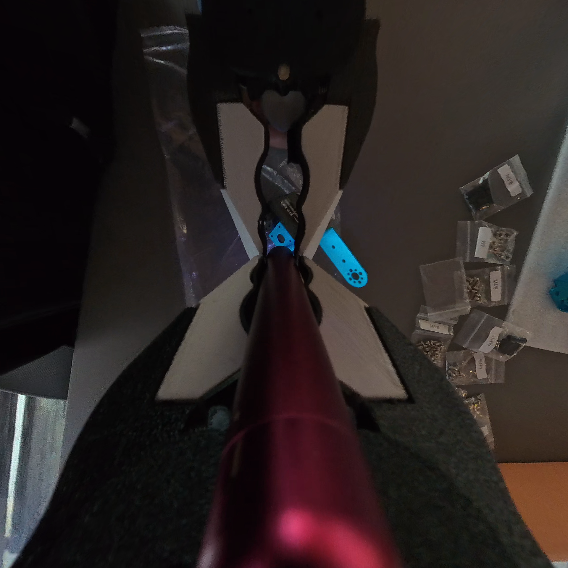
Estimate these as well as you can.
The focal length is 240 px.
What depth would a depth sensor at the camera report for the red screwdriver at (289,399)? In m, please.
0.044 meters

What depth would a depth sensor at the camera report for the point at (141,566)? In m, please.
0.036 meters

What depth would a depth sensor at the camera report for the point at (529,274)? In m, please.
0.238 meters

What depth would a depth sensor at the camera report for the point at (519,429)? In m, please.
0.264 meters

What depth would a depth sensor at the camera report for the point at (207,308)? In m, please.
0.093 meters

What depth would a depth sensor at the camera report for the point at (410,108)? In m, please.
0.226 meters

